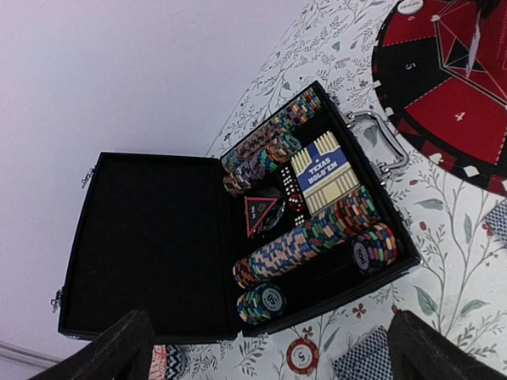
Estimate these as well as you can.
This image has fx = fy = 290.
<question>How would the gripper need to translate, in its own coordinates, for its tips to touch the red chip located at (302, 352) in centimeters? Reply in plain English.</question>
<answer>3.4 cm to the right, 18.8 cm down and 10.4 cm forward, gripper frame.</answer>
<question>how far do I still have to push forward to be even with the black case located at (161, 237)
I need it in centimeters. Reply in plain English.</question>
<answer>Something like 23.3 cm.</answer>
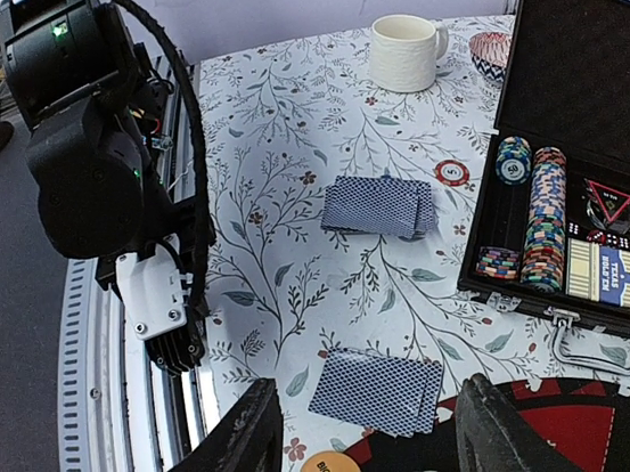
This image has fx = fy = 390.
<question>how far do I still have to push forward to be even with the red chip
I need it in centimeters. Reply in plain English.</question>
<answer>Something like 34.7 cm.</answer>
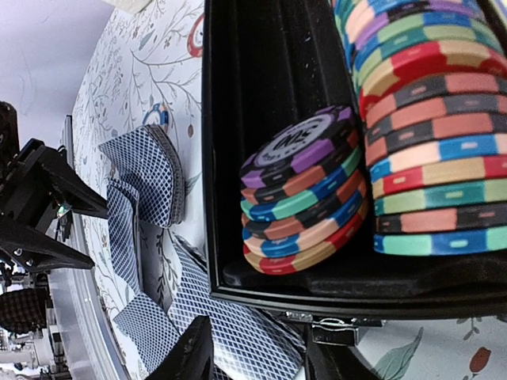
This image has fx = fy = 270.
<question>how far do I still have to push forward to be even with the black case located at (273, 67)
I need it in centimeters. Reply in plain English.</question>
<answer>Something like 5.7 cm.</answer>
